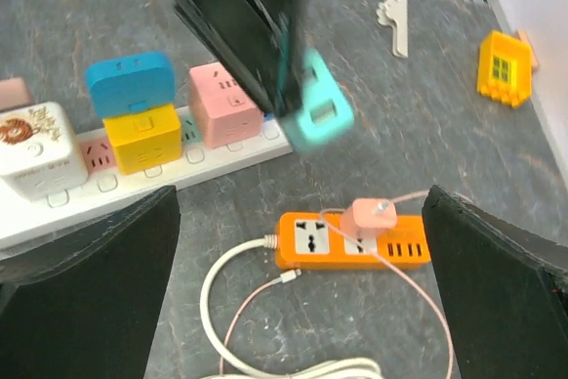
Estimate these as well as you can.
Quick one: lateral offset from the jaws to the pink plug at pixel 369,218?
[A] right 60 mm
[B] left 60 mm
[A] right 60 mm
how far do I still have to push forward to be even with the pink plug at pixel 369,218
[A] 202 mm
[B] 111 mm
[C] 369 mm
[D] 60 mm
[B] 111 mm
